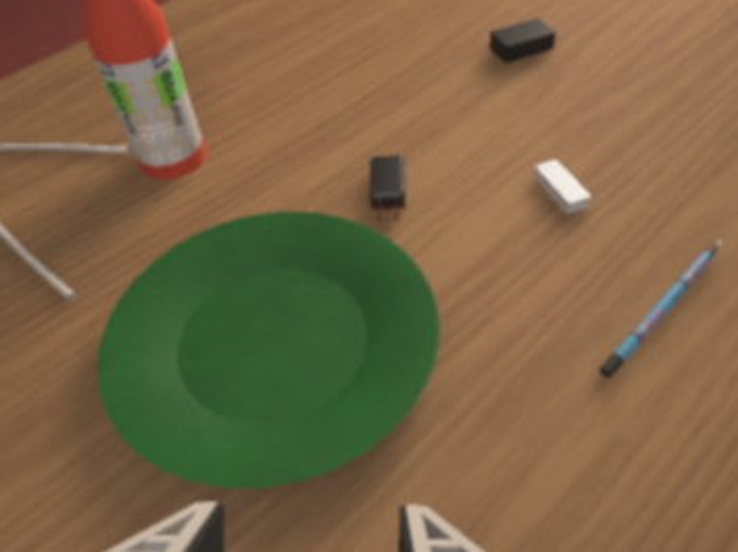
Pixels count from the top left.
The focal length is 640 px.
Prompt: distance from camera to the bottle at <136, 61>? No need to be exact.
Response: 45 cm

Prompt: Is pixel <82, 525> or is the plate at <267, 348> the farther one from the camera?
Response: the plate at <267, 348>

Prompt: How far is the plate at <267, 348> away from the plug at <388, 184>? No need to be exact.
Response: 16 cm

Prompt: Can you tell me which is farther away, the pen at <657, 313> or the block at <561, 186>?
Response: the block

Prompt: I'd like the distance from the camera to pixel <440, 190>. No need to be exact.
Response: 49 cm

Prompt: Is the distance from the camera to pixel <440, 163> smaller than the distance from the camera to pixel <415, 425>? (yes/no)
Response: no

